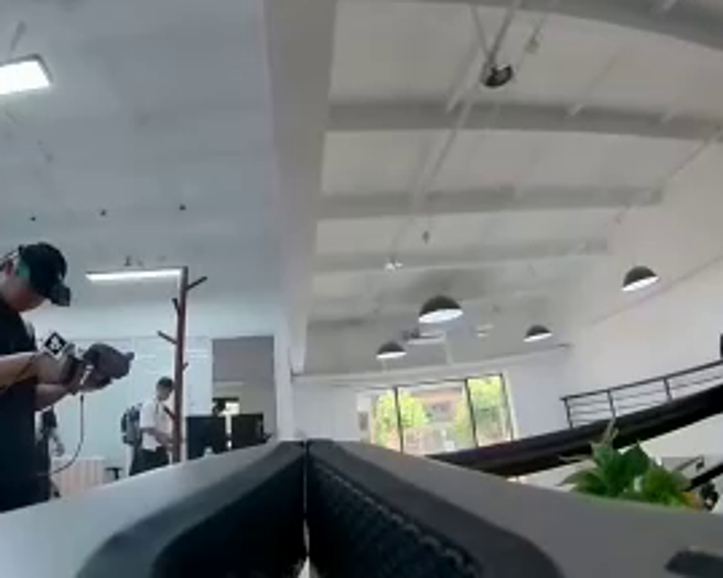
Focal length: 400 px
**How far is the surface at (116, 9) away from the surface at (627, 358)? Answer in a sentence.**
The straight-line distance between the surface at (116, 9) and the surface at (627, 358) is 8.20 meters.

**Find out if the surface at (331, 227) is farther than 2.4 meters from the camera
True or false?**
true

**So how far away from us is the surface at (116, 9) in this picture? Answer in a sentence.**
Judging by eye, the surface at (116, 9) is 2.11 meters from the camera.

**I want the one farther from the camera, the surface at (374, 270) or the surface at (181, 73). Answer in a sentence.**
Looking at the surface at (374, 270) and the surface at (181, 73), the one further back is the surface at (374, 270).

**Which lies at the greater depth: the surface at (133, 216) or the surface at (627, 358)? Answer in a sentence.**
Of the pair the surface at (133, 216) and the surface at (627, 358), the one farther out is the surface at (627, 358).

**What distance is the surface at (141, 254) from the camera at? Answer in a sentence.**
Relative to the camera, the surface at (141, 254) sits at a depth of 5.76 meters.

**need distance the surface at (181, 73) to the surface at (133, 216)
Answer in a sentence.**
The 3D distance between the surface at (181, 73) and the surface at (133, 216) comes to 2.56 meters.

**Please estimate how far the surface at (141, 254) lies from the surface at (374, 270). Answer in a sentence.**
The Euclidean distance from the surface at (141, 254) to the surface at (374, 270) measures 3.67 meters.

